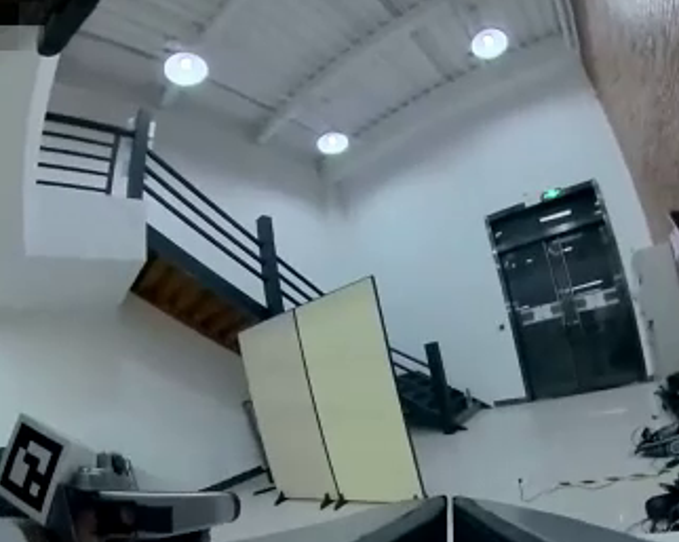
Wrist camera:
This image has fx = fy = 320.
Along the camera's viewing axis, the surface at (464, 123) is 5.549 m out.
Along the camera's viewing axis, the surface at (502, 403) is 4.406 m out.
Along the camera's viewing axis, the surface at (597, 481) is 1.307 m out.
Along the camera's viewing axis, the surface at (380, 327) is 2.347 m out.
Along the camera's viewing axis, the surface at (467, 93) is 5.395 m out.
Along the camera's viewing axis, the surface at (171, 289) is 3.972 m out.
